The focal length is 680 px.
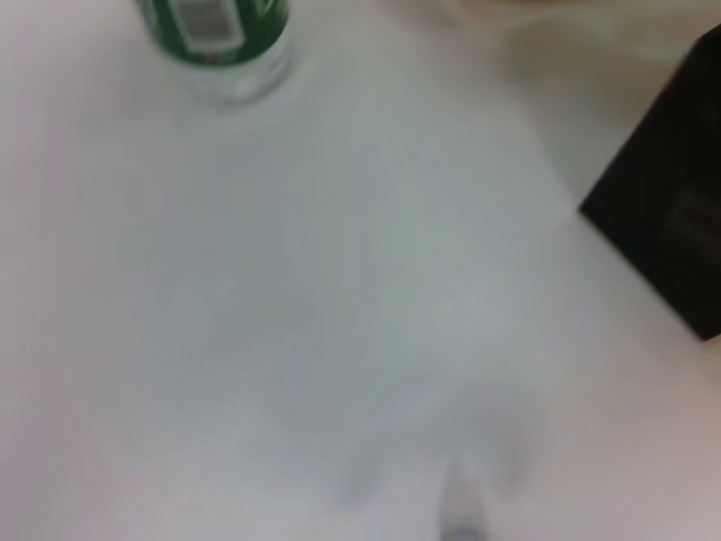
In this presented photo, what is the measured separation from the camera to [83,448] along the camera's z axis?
0.248m

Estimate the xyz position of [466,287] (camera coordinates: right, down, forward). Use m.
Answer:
(0.039, 0.006, 0.269)

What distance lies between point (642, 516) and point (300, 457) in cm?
12.2

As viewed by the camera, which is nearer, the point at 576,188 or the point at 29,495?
the point at 29,495

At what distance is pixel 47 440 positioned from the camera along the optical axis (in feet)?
0.818

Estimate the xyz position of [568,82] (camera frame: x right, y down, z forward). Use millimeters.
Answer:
(88, -83, 303)

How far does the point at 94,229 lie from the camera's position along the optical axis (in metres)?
0.278

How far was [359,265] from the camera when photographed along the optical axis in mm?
273

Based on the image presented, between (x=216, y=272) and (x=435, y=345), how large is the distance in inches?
3.59

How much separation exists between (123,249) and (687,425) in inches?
8.88

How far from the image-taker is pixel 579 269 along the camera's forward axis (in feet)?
0.893

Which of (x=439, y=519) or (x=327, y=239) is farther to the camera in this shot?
(x=327, y=239)

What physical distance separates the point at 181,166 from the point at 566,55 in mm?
176

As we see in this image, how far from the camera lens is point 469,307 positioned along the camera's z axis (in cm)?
26.7

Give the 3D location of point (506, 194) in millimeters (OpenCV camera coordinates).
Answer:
(57, -32, 284)

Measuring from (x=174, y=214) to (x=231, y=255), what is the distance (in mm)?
30

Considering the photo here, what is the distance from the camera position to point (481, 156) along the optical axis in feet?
0.952

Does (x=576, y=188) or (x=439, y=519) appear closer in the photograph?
(x=439, y=519)

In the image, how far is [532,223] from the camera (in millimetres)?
279

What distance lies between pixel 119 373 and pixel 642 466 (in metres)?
0.194

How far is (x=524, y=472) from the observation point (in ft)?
0.805
